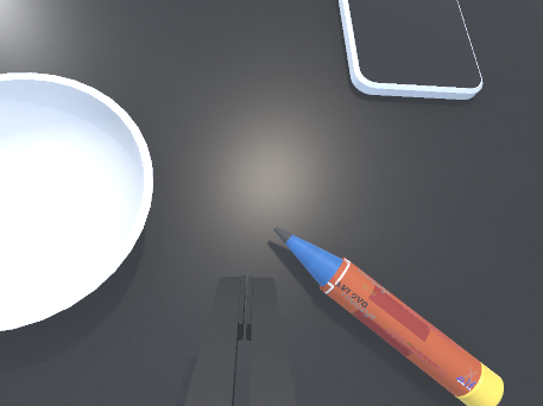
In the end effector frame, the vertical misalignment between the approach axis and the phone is 7 centimeters up.
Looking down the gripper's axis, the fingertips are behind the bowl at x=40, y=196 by 4 centimeters.
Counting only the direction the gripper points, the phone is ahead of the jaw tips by 12 centimeters.
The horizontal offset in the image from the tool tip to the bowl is 8 centimeters to the left.
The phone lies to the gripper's right.
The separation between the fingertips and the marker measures 6 centimeters.
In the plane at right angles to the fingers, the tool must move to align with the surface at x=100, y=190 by 6 centimeters to the left and 1 centimeter up.
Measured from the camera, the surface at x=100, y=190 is 14 centimeters away.
